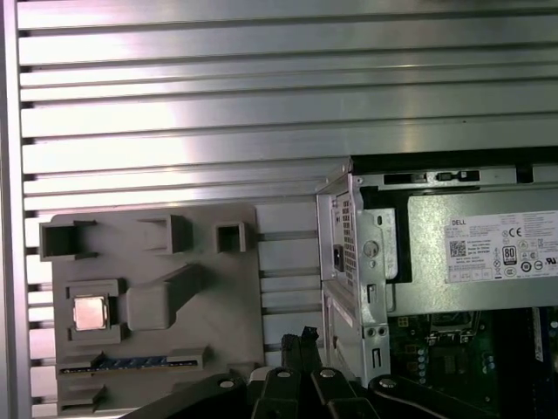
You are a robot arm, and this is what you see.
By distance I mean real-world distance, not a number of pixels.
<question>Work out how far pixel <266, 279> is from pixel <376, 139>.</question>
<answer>19.7 cm</answer>
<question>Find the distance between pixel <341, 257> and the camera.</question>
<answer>32.5 cm</answer>
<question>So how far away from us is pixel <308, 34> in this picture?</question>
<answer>38.5 cm</answer>
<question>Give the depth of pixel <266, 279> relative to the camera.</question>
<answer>37.5 cm</answer>
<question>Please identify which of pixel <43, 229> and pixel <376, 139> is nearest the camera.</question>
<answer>pixel <43, 229></answer>
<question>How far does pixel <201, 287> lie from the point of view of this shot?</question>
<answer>36.9 cm</answer>
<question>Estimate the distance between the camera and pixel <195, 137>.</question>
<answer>38.0 cm</answer>
